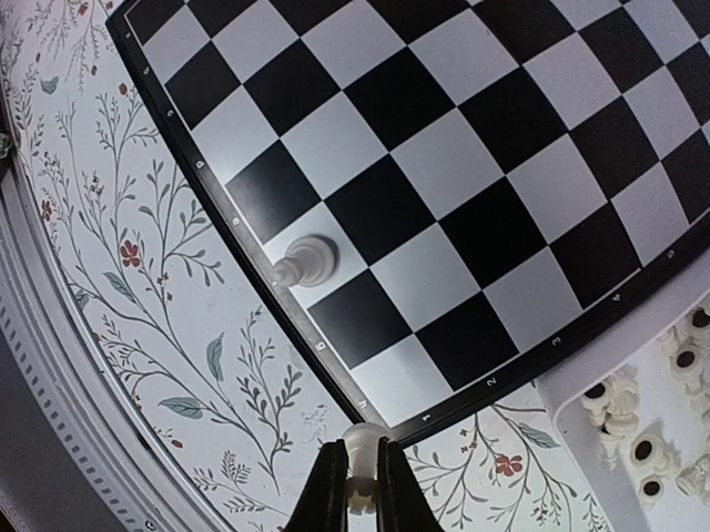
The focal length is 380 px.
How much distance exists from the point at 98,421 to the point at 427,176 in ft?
0.899

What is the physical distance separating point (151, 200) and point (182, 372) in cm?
9.7

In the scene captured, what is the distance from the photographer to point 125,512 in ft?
0.754

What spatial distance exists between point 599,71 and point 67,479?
18.94 inches

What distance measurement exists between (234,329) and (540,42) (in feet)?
0.624

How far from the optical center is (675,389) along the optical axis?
0.141 m

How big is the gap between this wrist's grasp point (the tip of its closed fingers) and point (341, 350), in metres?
0.063

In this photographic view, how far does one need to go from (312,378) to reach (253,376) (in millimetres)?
32

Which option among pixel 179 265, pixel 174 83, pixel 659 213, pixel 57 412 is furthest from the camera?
pixel 57 412

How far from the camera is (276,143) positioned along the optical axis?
14.5 centimetres

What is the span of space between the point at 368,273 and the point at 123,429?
0.211 m

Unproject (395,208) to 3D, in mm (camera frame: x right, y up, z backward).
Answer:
(15, 21, -141)

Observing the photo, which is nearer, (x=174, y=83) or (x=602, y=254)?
(x=602, y=254)

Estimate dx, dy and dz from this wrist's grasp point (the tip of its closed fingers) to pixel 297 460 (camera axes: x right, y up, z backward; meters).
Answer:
(-0.034, -0.055, -0.094)

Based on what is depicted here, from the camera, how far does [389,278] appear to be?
14.6 cm

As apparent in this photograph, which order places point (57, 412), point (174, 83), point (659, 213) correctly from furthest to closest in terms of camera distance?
point (57, 412) > point (174, 83) > point (659, 213)

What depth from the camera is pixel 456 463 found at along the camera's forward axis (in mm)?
171

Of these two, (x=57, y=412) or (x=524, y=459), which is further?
(x=57, y=412)

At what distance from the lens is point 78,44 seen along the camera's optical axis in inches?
6.98

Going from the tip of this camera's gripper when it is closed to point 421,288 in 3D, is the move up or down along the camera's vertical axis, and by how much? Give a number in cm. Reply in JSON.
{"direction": "up", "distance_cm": 4.3}

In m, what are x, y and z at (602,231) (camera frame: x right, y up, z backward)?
(0.097, 0.013, -0.127)

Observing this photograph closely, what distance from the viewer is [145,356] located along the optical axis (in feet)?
0.643

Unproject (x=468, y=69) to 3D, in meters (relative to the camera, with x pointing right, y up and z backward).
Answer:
(0.043, 0.075, -0.128)

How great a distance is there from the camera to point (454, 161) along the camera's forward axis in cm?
13.4

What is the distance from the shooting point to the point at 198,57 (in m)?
0.146

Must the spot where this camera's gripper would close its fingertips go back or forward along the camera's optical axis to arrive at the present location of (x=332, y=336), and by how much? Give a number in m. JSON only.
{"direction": "forward", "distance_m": 0.060}

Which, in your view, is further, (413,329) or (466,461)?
(466,461)
